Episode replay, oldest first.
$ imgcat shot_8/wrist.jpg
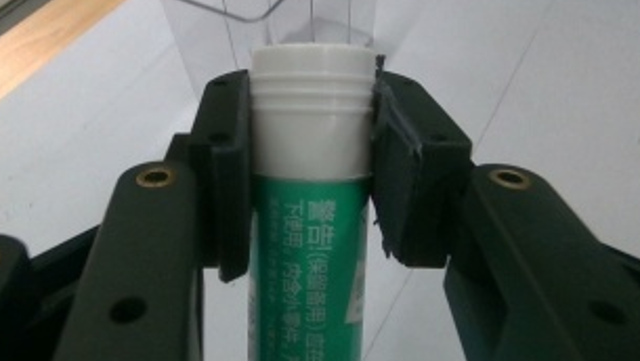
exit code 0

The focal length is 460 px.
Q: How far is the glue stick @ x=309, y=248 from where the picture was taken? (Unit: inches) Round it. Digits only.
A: 4
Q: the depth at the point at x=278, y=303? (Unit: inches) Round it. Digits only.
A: 4
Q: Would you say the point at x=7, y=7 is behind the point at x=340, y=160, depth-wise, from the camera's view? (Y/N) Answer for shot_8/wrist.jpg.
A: Y
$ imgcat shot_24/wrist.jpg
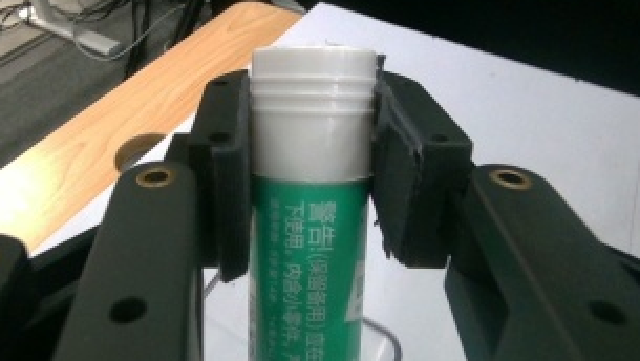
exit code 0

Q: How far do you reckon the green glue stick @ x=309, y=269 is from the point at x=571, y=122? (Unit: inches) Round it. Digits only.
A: 13
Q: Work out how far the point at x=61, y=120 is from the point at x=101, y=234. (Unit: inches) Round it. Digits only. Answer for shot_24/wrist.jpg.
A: 58
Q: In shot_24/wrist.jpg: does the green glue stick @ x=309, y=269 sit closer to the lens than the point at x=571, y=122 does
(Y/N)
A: Y
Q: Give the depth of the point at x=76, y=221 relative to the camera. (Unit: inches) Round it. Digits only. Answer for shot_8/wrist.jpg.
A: 10
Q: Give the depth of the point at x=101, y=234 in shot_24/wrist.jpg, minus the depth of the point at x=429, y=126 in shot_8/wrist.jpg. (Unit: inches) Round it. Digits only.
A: -1
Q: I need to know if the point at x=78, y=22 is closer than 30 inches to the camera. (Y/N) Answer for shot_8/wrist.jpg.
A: Y
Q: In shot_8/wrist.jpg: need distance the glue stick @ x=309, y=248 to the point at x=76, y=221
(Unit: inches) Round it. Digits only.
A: 8
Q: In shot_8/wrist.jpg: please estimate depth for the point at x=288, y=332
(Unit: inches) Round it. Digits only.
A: 4
